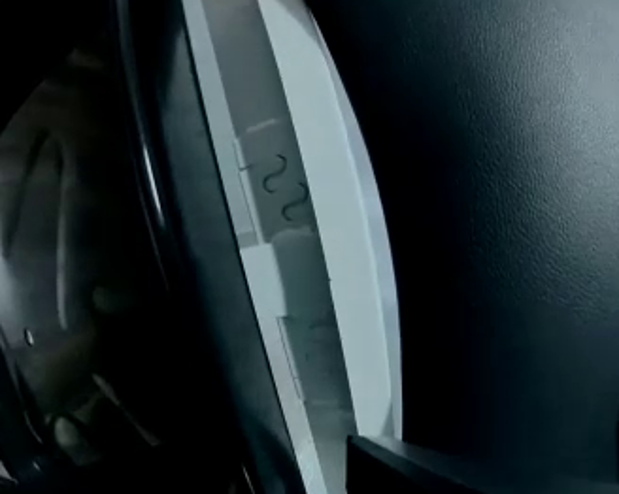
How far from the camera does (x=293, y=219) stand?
16.6cm

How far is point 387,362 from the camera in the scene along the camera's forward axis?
0.15m

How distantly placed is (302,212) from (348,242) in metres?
0.04

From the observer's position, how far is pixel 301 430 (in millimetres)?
191

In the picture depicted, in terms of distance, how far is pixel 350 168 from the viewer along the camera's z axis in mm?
138

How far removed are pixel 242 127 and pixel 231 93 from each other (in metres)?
0.02

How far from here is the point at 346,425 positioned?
0.558 ft

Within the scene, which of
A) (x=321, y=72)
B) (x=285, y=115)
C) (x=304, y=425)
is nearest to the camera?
(x=321, y=72)

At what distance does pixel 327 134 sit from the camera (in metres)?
0.14

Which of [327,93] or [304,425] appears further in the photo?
[304,425]

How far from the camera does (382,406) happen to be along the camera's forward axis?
0.15 m

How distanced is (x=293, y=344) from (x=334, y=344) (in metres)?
0.03

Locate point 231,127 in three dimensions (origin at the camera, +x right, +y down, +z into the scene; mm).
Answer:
(-48, -77, 174)

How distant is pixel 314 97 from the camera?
0.439 ft

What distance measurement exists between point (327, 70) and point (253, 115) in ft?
0.17

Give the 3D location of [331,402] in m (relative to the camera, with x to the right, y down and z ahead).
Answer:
(0.016, 0.104, 0.173)

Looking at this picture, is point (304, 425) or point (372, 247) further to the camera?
point (304, 425)

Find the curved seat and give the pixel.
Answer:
(42, 278)
